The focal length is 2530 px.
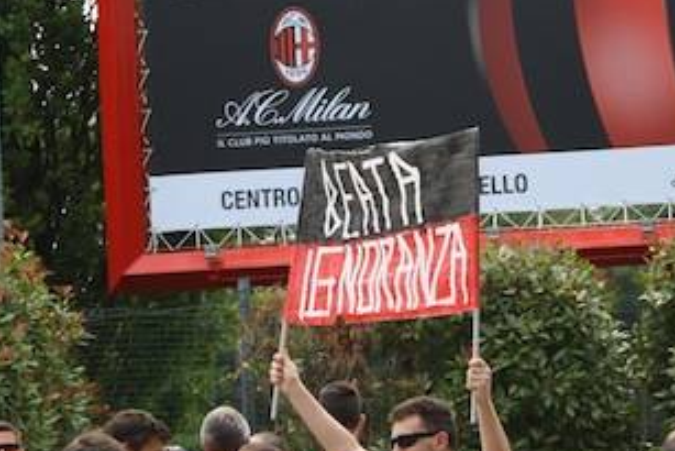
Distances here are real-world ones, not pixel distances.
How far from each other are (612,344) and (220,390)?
4.26 meters

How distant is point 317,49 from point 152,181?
1.97m

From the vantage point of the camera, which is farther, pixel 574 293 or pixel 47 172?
pixel 47 172

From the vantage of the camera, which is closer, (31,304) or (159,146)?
(31,304)

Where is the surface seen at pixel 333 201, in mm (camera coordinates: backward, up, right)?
(-11259, 108, -20)

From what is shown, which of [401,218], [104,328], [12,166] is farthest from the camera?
[12,166]

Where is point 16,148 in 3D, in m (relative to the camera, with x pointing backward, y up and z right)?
(-28.34, 0.86, -3.59)

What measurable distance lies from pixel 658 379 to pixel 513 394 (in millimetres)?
1439

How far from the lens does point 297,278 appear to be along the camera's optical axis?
11306 mm

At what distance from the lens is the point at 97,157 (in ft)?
95.2

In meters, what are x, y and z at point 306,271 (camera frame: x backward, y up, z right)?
(-11.32, -0.21, -0.14)

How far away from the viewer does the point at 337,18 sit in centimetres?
2360

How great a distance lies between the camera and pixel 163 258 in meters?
23.3

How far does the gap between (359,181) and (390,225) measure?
33 centimetres

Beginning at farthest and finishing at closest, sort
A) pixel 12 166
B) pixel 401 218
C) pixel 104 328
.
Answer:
pixel 12 166 → pixel 104 328 → pixel 401 218

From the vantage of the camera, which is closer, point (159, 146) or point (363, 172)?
point (363, 172)

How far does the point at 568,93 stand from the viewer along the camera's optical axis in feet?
76.0

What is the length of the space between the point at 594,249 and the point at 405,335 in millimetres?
3828

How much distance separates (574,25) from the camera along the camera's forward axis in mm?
23352

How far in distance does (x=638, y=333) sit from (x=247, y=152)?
5.31m

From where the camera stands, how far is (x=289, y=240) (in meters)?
23.2

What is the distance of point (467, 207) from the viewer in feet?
34.2

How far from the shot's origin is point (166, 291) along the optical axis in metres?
23.7
